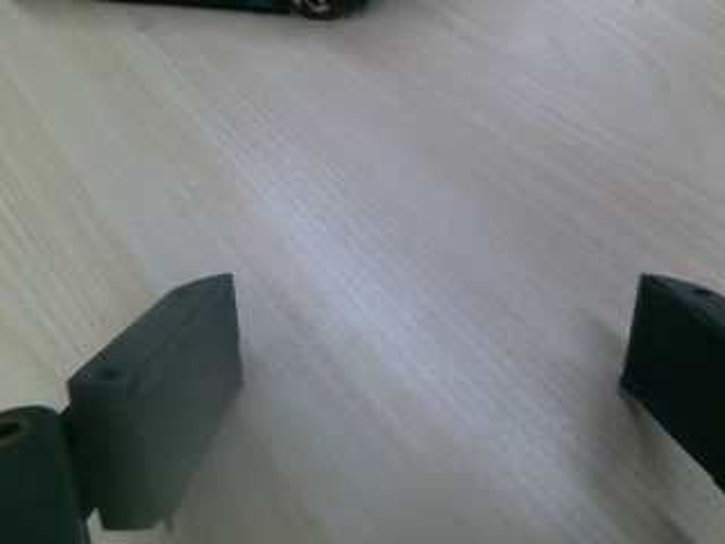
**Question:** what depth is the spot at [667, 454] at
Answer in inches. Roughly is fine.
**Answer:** 4 inches.

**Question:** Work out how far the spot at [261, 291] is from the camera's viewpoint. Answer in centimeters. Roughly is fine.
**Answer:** 11 centimeters.

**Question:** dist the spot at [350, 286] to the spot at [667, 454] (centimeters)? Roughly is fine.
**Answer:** 7 centimeters.

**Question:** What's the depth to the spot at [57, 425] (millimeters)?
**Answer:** 58 millimeters.

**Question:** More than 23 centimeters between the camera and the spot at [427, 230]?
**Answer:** No.

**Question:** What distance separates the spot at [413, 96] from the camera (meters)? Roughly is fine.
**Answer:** 0.14 meters.

